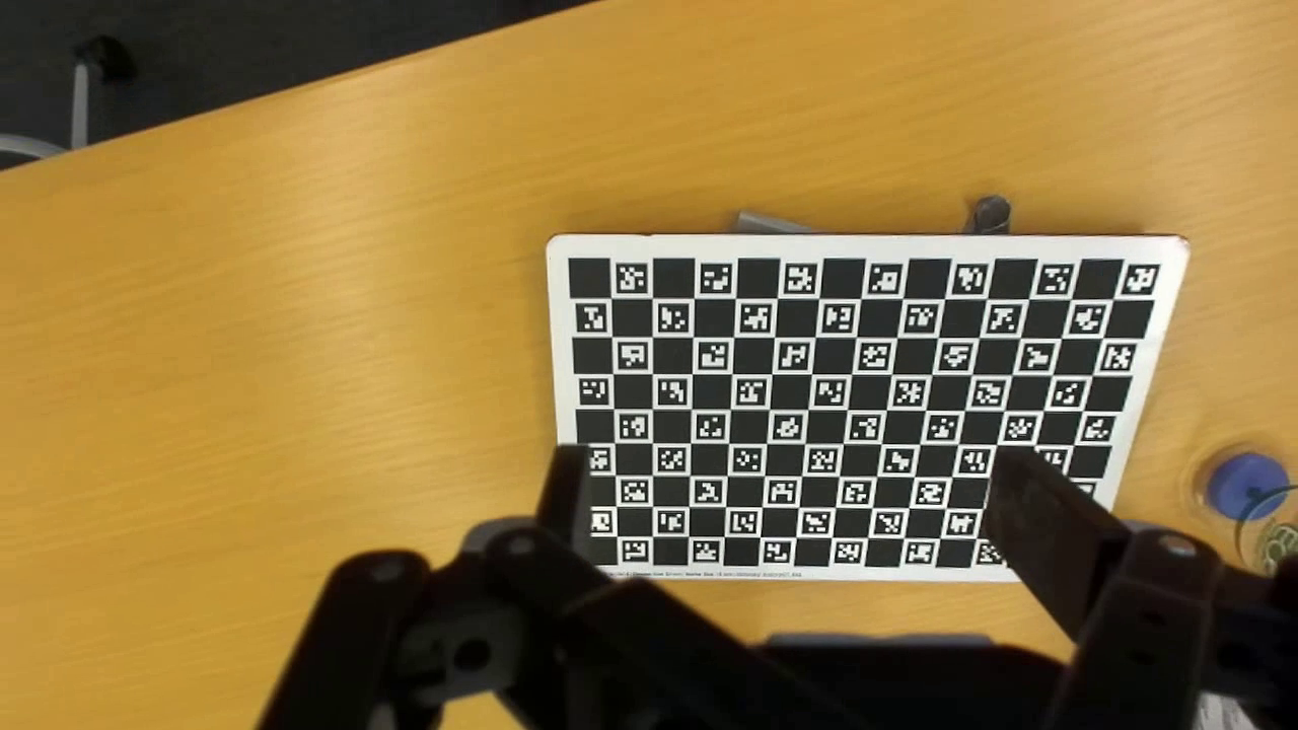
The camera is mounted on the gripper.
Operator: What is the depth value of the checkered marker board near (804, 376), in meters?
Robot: The depth is 0.374 m.
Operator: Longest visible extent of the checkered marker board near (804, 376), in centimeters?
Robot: Estimated 29.8 cm.
